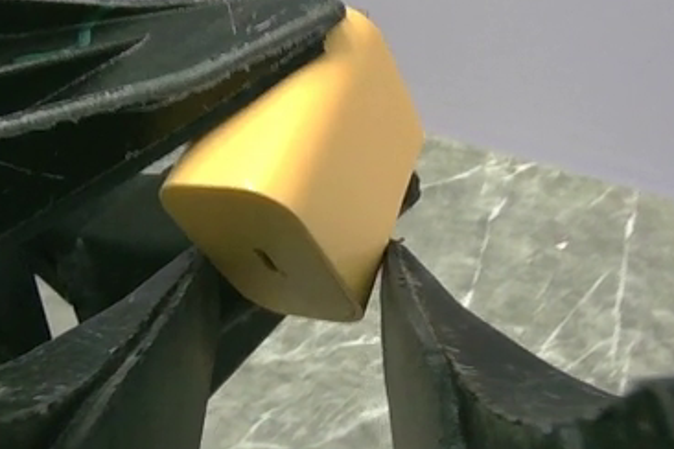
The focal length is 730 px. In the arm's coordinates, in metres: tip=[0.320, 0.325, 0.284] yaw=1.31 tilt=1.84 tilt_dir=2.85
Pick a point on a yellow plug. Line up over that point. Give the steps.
Yellow plug: at (290, 194)
Spot straight below the gripper: (295, 261)
Error right in the picture ≈ 0.004 m
Error up in the picture ≈ -0.022 m (as if seen from straight overhead; perspective puts the point's pixel above the landing spot)
Picture right, in the arm's axes = (cos(yaw), sin(yaw)) = (cos(1.31), sin(1.31)) = (0.258, 0.966)
Picture up, in the arm's axes = (-sin(yaw), cos(yaw)) = (-0.966, 0.258)
Move = error right × picture right + error up × picture up = 0.004 × (0.258, 0.966) + (-0.022) × (-0.966, 0.258) = (0.022, -0.002) m
Target = tip + move = (0.320, 0.325) + (0.022, -0.002) = (0.342, 0.323) m
Length of the move = √(0.022² + (-0.002)²) = 0.022 m
Lined up before moving (within 0.02 m)? 0.022 ≥ 0.02, so no
